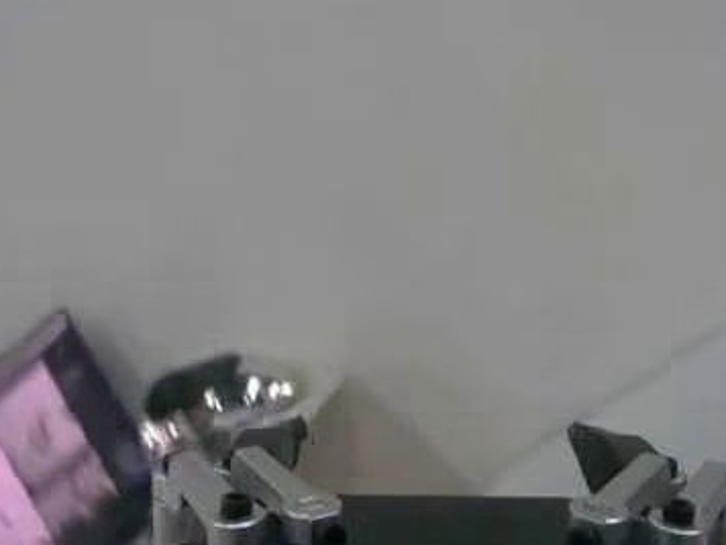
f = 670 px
What's the camera depth reading for the point at [202, 407]? 72 cm
Along the viewing direction, how far away is the point at [94, 66]? 78 cm
Work out how much farther the point at [233, 94] lies from the camera than the point at [700, 70] does. 13 cm
How far is the point at [313, 125] from me, looking through this camera? 73 cm
